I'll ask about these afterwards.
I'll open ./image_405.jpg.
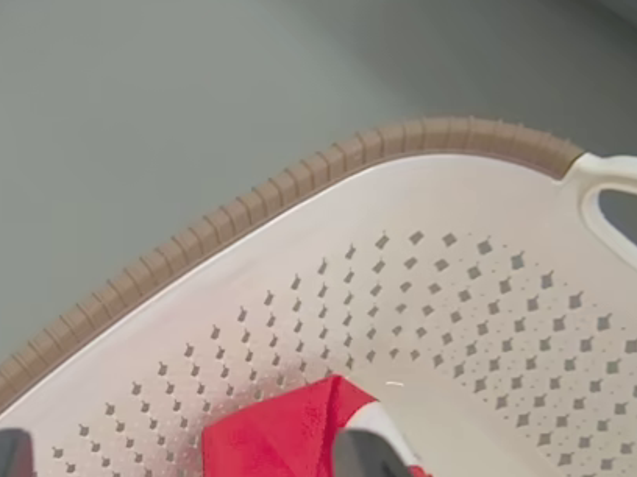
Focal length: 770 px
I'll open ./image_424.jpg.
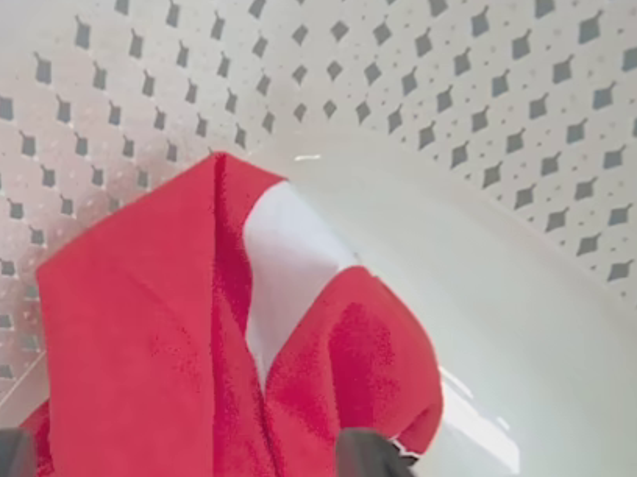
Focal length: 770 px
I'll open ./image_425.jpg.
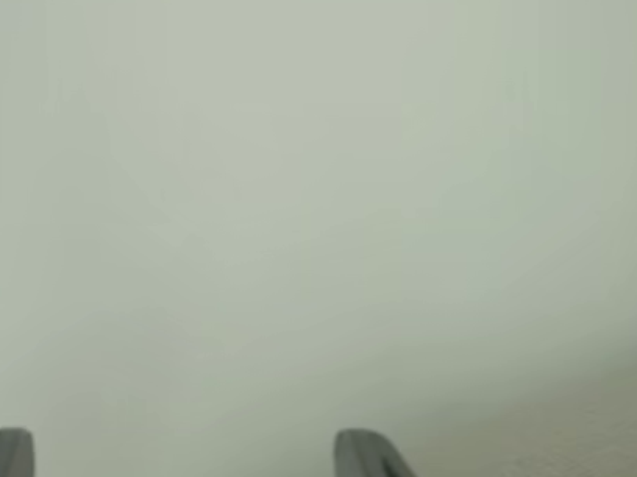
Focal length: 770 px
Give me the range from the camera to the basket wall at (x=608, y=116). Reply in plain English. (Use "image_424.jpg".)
The basket wall at (x=608, y=116) sits about 21.6 centimeters away.
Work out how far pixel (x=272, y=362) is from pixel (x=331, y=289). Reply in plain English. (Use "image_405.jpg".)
Around 4.6 centimeters, point to point.
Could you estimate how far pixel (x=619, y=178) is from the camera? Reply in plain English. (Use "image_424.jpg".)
It's 22.6 centimeters away.
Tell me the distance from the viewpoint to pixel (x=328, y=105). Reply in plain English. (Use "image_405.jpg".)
51.0 centimeters, roughly.
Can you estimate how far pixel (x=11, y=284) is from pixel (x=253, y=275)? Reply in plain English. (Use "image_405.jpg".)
I get 23.1 centimeters.
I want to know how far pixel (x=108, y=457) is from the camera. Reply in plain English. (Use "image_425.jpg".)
The depth is 71.3 centimeters.
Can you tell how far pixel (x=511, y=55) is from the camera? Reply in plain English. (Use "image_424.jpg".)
It's 22.3 centimeters away.
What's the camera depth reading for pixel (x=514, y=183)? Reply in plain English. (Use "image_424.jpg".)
About 25.2 centimeters from the camera.
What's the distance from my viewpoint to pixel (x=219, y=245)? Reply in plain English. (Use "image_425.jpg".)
Depth: 75.6 centimeters.
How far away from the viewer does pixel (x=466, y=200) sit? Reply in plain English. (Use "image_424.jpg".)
I'd estimate 27.0 centimeters.
